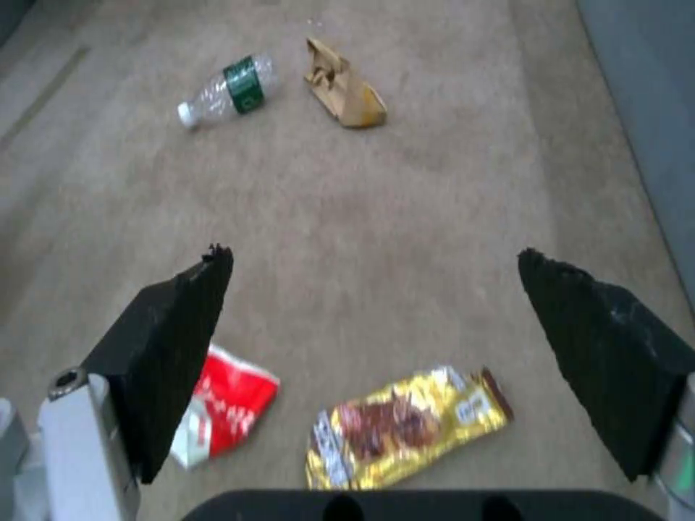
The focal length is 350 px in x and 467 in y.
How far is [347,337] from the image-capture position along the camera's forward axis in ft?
1.311

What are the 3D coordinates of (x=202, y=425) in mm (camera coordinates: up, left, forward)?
(-117, 138, 337)

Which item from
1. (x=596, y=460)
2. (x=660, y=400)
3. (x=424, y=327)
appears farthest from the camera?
(x=424, y=327)

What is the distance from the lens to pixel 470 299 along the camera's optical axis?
40.4 centimetres

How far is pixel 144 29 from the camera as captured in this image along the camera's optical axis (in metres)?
0.858

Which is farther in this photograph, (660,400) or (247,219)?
(247,219)

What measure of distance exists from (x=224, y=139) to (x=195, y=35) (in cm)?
34.0

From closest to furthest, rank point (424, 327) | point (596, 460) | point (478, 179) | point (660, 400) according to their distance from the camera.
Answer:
1. point (660, 400)
2. point (596, 460)
3. point (424, 327)
4. point (478, 179)

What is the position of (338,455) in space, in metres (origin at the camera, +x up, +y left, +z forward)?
(-0.135, 0.008, 0.328)

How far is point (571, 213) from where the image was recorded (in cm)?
44.4

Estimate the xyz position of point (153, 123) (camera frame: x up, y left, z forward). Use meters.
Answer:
(0.196, 0.361, 0.656)

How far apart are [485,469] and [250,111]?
21.95 inches

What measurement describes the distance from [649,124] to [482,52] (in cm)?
29.5

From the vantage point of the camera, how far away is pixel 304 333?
0.409 meters

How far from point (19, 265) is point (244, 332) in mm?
379

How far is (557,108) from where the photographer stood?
1.776 ft

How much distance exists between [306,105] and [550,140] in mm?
394

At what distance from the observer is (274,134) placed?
1.955 feet

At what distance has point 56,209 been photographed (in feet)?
1.870

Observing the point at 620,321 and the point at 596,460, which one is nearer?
the point at 620,321

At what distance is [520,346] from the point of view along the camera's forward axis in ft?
1.215

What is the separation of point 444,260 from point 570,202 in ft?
0.590

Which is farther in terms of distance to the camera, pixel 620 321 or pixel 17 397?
pixel 17 397
